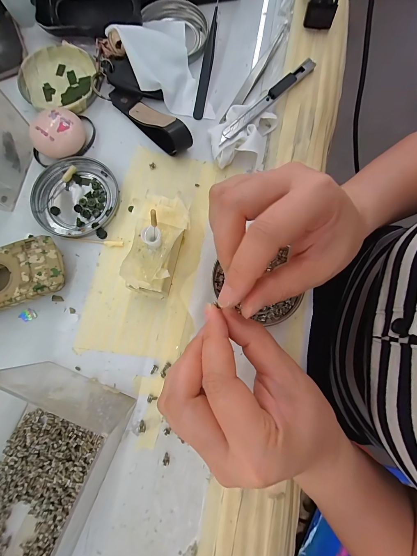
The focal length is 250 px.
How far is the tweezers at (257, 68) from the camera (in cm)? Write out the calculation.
Edge pixels: (286, 23), (223, 122)
Physical size across the line of sight ≈ 12.3 cm
Apparent size = sqrt((286 - 223)^2 + (122 - 23)^2) = 117 px
Depth = focal length * physical size / apparent size = 250 * 12.3 / 117 = 26.3 cm
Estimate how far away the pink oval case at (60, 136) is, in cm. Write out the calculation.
Edge pixels: (29, 132), (85, 133)
Physical size across the line of sight ≈ 5.4 cm
Apparent size = sqrt((85 - 29)^2 + (133 - 132)^2) = 56 px
Depth = focal length * physical size / apparent size = 250 * 5.4 / 56 = 24.1 cm
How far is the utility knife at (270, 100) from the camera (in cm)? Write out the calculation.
Edge pixels: (218, 144), (315, 62)
Physical size across the line of sight ≈ 12.6 cm
Apparent size = sqrt((315 - 218)^2 + (144 - 62)^2) = 127 px
Depth = focal length * physical size / apparent size = 250 * 12.6 / 127 = 24.8 cm
